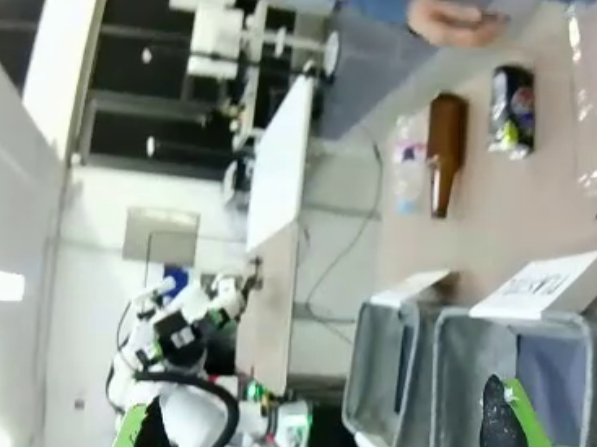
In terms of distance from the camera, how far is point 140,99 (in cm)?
482.2

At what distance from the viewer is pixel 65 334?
4.979 m

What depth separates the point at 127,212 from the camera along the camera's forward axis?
16.420 ft

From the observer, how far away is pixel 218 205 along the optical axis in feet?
16.478

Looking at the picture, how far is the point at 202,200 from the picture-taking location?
502.1cm

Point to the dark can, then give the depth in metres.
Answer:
(509, 111), 0.725 metres

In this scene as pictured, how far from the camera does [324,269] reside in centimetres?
331.4

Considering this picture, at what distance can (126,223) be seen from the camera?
4.999 meters

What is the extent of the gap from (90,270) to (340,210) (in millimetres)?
2665

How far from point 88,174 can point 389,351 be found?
456.7cm

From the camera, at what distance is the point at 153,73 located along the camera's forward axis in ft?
15.683

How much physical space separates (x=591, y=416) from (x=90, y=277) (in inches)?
198.97

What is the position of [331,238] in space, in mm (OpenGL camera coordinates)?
(185, -81, -3360)

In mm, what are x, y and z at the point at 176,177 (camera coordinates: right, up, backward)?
(-1043, 399, -5013)
